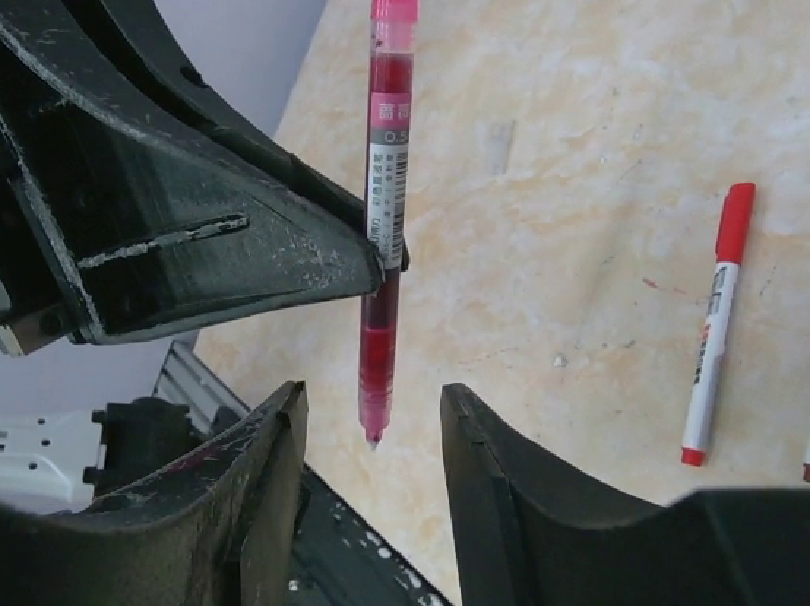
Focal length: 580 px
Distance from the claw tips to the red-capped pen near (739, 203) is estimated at 9.2 in.
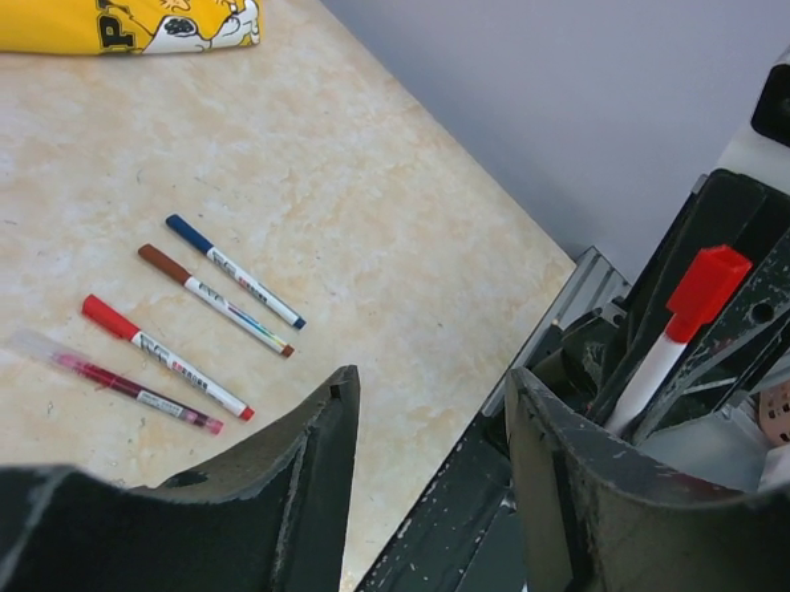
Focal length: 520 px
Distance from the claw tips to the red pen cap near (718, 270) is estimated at 3.6 in.
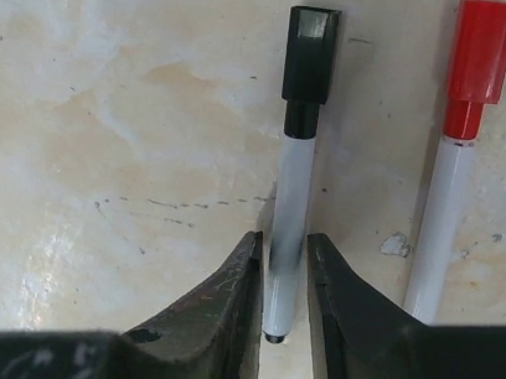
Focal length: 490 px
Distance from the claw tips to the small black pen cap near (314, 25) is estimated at 2.6 in.
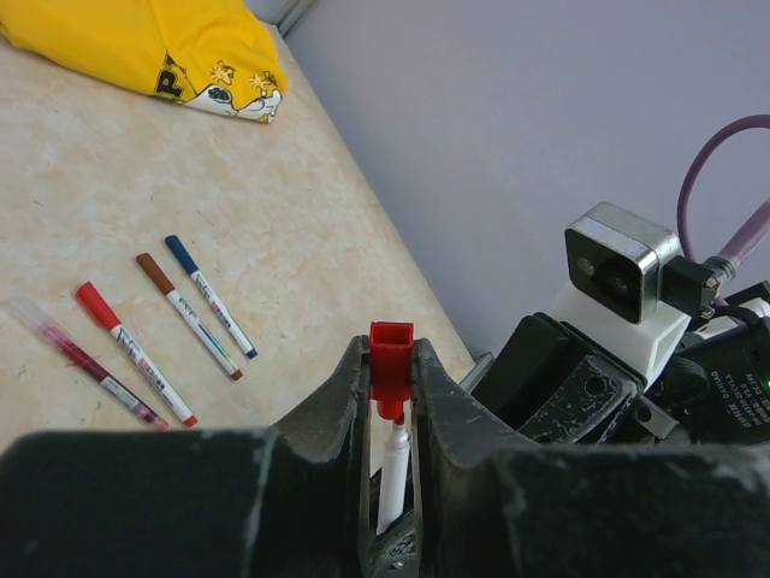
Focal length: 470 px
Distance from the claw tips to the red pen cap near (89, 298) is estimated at 12.5 in.
